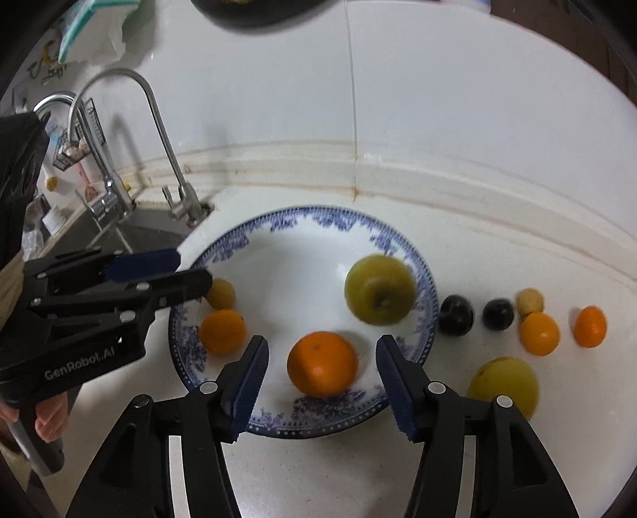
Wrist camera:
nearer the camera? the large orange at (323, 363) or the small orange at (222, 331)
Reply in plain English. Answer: the large orange
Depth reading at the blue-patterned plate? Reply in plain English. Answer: I'd say 232 mm.
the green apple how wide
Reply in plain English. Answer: Around 48 mm across.
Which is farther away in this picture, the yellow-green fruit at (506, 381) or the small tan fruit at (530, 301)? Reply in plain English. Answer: The more distant is the small tan fruit.
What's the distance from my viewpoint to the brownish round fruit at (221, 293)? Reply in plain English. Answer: It's about 185 mm away.
